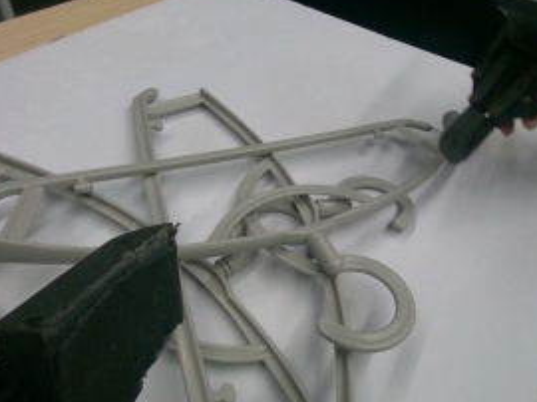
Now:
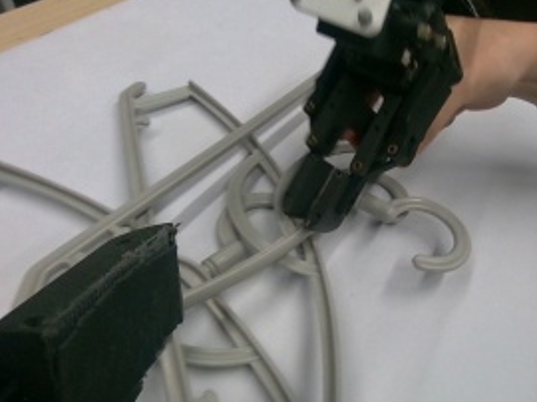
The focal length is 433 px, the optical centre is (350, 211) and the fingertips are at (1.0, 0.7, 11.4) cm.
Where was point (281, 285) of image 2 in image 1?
[294, 286]
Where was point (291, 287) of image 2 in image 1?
[304, 288]
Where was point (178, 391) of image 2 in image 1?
[196, 384]
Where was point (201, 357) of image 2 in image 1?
[217, 353]
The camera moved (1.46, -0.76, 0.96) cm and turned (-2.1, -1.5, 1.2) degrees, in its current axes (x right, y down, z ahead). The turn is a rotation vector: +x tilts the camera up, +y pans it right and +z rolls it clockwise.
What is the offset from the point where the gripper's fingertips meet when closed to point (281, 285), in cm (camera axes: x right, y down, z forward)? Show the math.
Match in image 1: (294, 286)
Lens distortion: small
Corrected for the turn = (294, 286) rotated by (2.1, 1.5, -1.2) degrees = (307, 271)
Parallax in x = 307 - 281 = 26 px
Pixels from centre = 307 - 350 = -43 px
Depth = (focal length × move right - pixels from centre × move ahead) / parallax = (433 × 1.46 - (-43) × 0.96) / 26 = (632.18 - (-41.28)) / 26 = 673.46 / 26 = 25.9 cm
Right of the camera = (x - centre x) × depth / focal length = (281 - 350) × 25.9 / 433 = -4.1 cm
Down from the camera = (y - centre y) × depth / focal length = (285 - 211) × 25.9 / 433 = 4.4 cm
From the fingertips = (right, down, depth) - fingertips = (-4.1, 4.4, 25.9) - (1.0, 0.7, 11.4) = (-5.1, 3.7, 14.5) cm
Between the fingers? no
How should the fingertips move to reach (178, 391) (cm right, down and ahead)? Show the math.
Match in image 1: (196, 384)
Lens distortion: small
Corrected for the turn = (196, 384) rotated by (2.1, 1.5, -1.2) degrees = (214, 367)
Parallax in x = 214 - 178 = 36 px
Pixels from centre = 214 - 350 = -136 px
Depth = (focal length × move right - pixels from centre × move ahead) / parallax = (433 × 1.46 - (-136) × 0.96) / 36 = (632.18 - (-130.56)) / 36 = 762.74 / 36 = 21.2 cm
Right of the camera = (x - centre x) × depth / focal length = (178 - 350) × 21.2 / 433 = -8.4 cm
Down from the camera = (y - centre y) × depth / focal length = (391 - 211) × 21.2 / 433 = 8.8 cm
From the fingertips = (right, down, depth) - fingertips = (-8.4, 8.8, 21.2) - (1.0, 0.7, 11.4) = (-9.4, 8.1, 9.8) cm
Between the fingers? no
